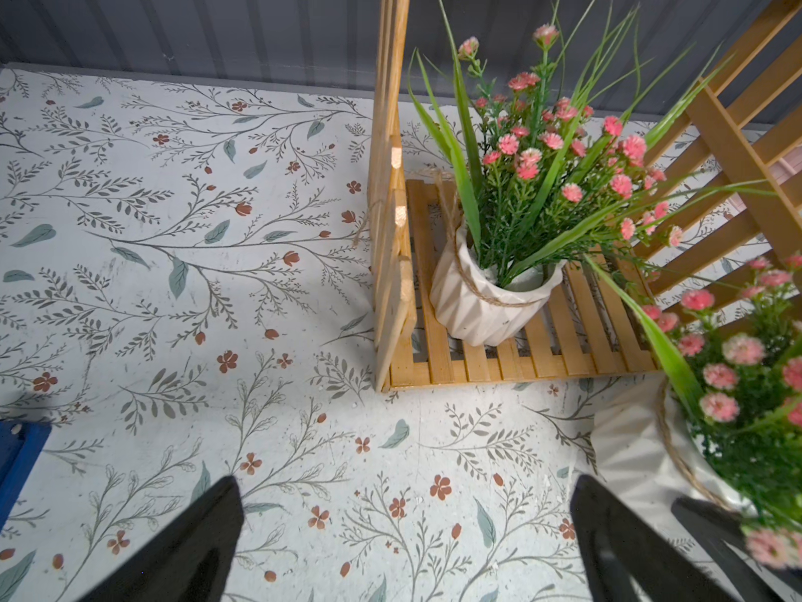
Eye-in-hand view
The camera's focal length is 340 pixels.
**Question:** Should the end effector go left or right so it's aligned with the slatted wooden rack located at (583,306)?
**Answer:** Right.

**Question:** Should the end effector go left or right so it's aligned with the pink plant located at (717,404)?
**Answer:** Right.

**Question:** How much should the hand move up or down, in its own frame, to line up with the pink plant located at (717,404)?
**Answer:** 1.1 inches down.

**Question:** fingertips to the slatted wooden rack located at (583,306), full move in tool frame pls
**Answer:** 6.9 inches right / 2.6 inches down / 9.1 inches forward.

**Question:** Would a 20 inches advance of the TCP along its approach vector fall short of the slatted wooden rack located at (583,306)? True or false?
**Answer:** False.

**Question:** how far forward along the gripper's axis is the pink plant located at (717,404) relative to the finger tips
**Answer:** 2.4 inches.

